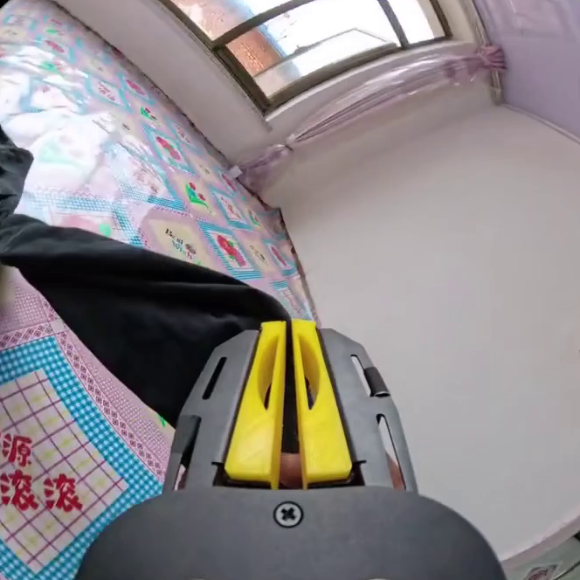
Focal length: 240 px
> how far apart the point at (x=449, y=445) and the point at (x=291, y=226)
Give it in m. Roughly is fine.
approximately 1.51 m
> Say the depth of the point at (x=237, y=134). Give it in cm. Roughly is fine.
approximately 147 cm
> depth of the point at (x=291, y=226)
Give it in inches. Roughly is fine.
approximately 65 in
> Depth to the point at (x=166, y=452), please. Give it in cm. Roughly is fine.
approximately 30 cm
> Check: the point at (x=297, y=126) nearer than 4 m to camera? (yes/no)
yes
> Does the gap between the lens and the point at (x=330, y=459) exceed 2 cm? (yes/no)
yes
